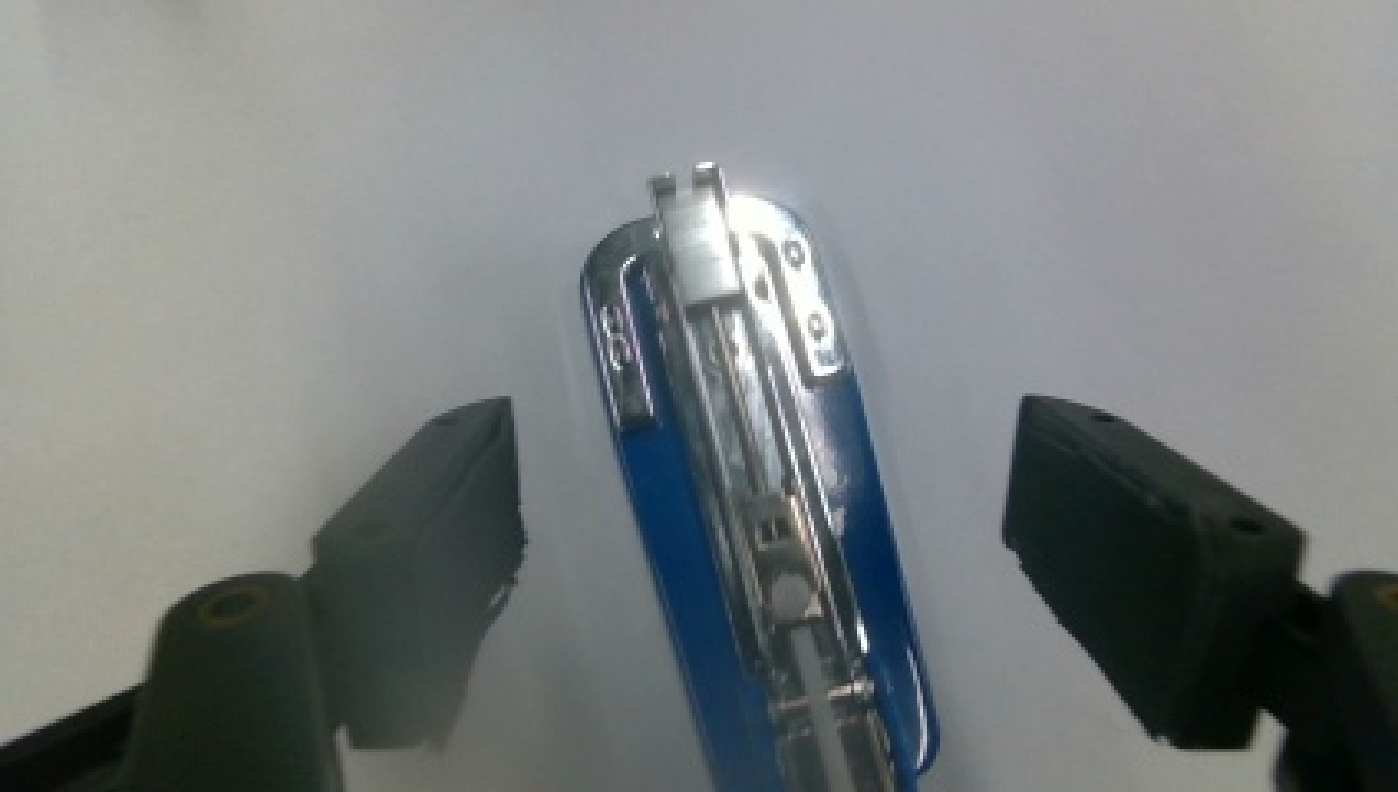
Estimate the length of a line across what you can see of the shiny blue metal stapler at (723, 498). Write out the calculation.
True size ≈ 5.2 cm
Edge pixels: (640, 521), (872, 459)
Apparent size = sqrt((872 - 640)^2 + (521 - 459)^2) = 240 px
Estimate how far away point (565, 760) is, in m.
0.157
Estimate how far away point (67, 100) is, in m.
0.198
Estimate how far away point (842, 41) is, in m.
0.191
